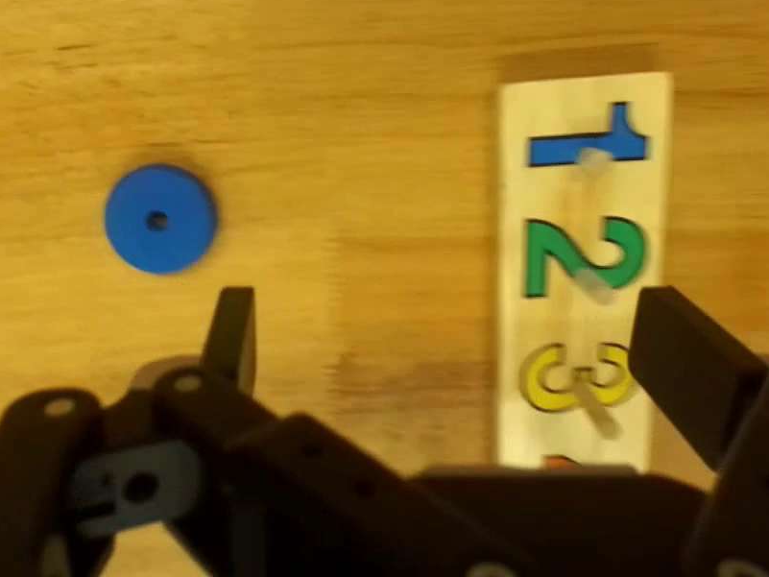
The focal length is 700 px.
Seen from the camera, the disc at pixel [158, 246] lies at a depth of 9.7 in.
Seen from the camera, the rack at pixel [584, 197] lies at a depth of 9.6 in.
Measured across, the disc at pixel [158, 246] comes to 1.6 in.
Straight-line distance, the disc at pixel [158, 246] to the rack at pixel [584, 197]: 5.8 in.
